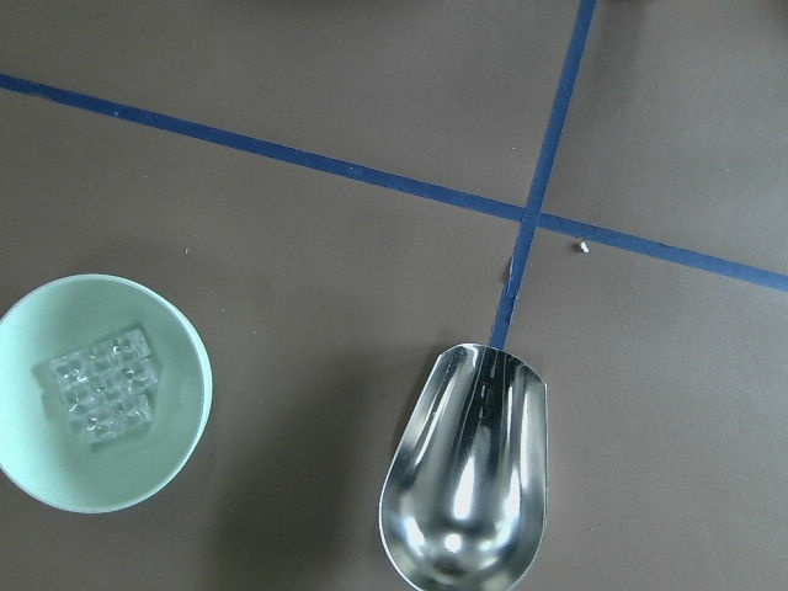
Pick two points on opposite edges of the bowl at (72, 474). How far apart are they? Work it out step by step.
Real span ≈ 13.5 cm
Opposite edges: (105, 275), (105, 511)
Span in the image = 511 - 275 = 236 px
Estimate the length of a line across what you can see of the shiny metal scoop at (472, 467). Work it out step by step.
Real span ≈ 9.6 cm
Opposite edges: (389, 467), (546, 467)
Span in the image = 546 - 389 = 157 px
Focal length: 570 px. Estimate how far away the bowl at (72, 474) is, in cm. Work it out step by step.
Distance = focal length × real span / span in the image = 570 × 13.5 / 236 = 32.6 cm
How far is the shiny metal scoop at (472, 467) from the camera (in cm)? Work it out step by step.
Distance = focal length × real span / span in the image = 570 × 9.6 / 157 = 34.9 cm
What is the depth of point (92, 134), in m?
0.387
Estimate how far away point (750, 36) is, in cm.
37.6
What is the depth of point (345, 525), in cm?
37.2
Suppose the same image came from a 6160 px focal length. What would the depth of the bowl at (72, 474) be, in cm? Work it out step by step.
Distance = focal length × real span / span in the image = 6160 × 13.5 / 236 = 352.4 cm
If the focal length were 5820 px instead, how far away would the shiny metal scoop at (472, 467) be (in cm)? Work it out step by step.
Distance = focal length × real span / span in the image = 5820 × 9.6 / 157 = 355.9 cm
